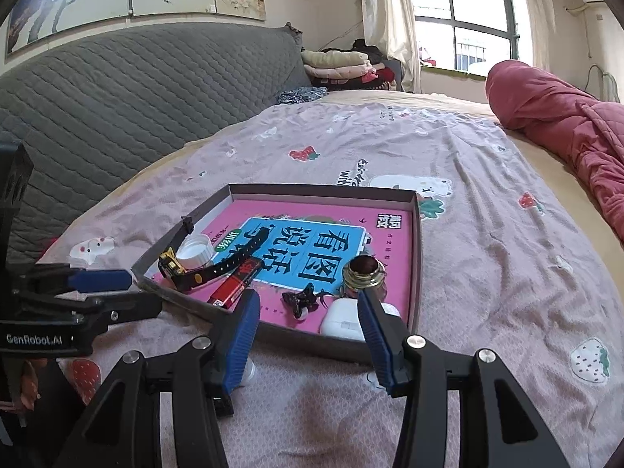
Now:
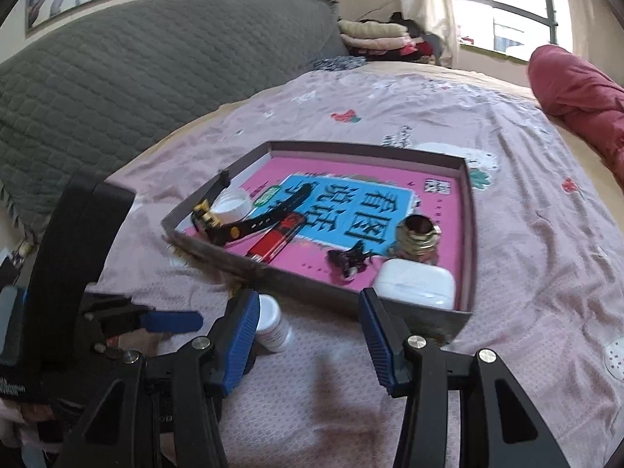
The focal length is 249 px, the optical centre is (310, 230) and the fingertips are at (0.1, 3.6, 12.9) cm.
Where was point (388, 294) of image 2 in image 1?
[335, 333]
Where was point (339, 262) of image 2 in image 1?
[292, 304]
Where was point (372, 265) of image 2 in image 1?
[323, 304]
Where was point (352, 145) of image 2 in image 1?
[307, 186]
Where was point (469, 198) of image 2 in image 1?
[417, 233]
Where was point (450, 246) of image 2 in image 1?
[399, 279]
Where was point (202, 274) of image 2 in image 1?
[172, 317]
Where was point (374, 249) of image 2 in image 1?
[325, 288]
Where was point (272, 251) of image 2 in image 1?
[232, 295]
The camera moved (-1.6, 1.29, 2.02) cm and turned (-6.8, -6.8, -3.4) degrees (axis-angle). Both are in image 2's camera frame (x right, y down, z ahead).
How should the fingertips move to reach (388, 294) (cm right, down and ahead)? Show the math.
Match in image 1: (335, 333)
Lens distortion: too large to triangulate
Estimated depth ≈ 15.1 cm
Right of the camera ≈ 5.0 cm
Down from the camera ≈ 4.2 cm
Offset = (right, down, depth) - fingertips = (5.0, 4.2, 15.1) - (0.1, 3.6, 12.9) = (4.9, 0.6, 2.2) cm
Would closing now pinch that exact spot? no
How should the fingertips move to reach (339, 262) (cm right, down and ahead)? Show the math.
Match in image 1: (292, 304)
Lens distortion: small
With the camera's turn undone = (292, 304) rotated by (6.8, 6.8, 3.4) degrees = (318, 272)
Parallax in x = 318 - 339 = -21 px
Pixels from centre = 318 - 310 = 8 px
Depth = (focal length · move right - pixels from centre · move ahead) / parallax = (249 · (-1.6) - 8 · 2.02) / (-21) = (-398.4 - 16.16) / (-21) = -414.56 / (-21) = 19.7 cm
Right of the camera = (x - centre x) · depth / focal length = (339 - 310) · 19.7 / 249 = 2.3 cm
Down from the camera = (y - centre y) · depth / focal length = (262 - 230) · 19.7 / 249 = 2.5 cm
Offset = (right, down, depth) - fingertips = (2.3, 2.5, 19.7) - (0.1, 3.6, 12.9) = (2.2, -1.1, 6.8) cm
Would closing now pinch that exact spot? no
